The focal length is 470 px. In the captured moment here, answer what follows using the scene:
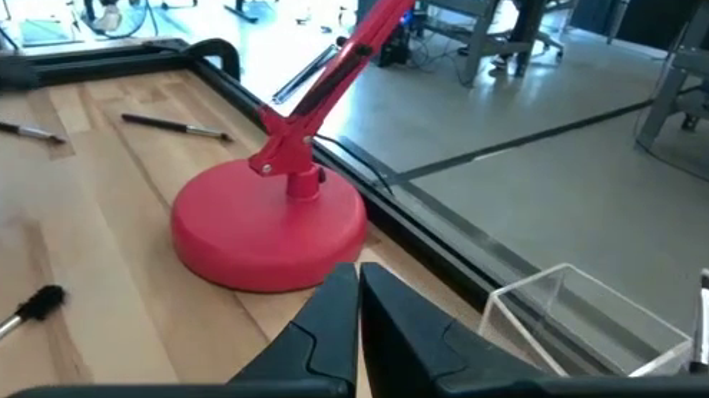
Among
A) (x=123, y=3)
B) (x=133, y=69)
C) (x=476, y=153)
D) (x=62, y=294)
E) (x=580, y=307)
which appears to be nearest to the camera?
(x=62, y=294)

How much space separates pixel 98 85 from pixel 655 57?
4789 mm

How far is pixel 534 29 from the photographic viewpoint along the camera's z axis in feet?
11.339

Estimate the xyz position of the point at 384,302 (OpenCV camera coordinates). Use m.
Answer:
(0.005, 0.018, 0.083)

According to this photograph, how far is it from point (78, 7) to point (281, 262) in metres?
3.840

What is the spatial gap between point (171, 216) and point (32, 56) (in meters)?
0.430

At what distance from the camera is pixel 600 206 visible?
2070mm

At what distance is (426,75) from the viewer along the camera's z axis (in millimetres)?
3407

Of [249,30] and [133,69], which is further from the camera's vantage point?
[249,30]

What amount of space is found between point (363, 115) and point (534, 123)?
995mm

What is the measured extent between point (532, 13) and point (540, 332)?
3612 millimetres

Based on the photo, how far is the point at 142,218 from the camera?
356mm

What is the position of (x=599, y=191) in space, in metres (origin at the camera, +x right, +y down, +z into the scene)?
(1.100, -0.035, 2.177)

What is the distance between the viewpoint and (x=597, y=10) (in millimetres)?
4307

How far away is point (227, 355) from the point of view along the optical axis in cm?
26.0

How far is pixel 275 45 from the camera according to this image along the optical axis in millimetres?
3582

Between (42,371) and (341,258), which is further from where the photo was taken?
(341,258)

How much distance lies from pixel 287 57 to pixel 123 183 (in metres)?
3.099

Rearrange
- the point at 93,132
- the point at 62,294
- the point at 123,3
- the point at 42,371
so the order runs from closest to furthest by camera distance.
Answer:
the point at 42,371, the point at 62,294, the point at 93,132, the point at 123,3

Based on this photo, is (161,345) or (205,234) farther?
(205,234)

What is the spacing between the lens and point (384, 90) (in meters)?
3.093

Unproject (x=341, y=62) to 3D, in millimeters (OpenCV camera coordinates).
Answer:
(-9, -94, 323)

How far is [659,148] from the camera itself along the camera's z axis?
262.5 cm
